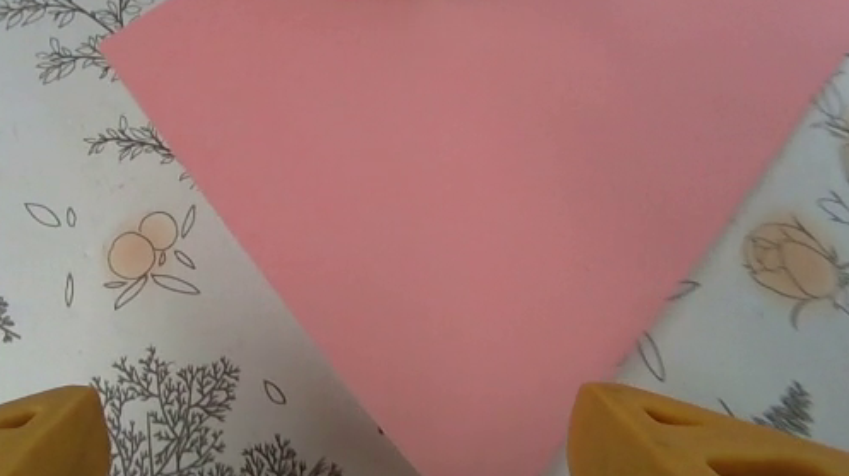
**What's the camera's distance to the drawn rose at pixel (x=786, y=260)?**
Depth: 14.0 cm.

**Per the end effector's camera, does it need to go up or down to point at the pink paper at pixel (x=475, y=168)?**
Needs to go up.

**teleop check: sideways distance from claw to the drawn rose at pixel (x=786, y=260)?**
9.4 cm right or so.

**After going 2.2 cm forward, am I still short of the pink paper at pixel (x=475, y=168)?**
yes

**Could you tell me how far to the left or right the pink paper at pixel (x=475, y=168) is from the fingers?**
Something like 2.3 cm right.

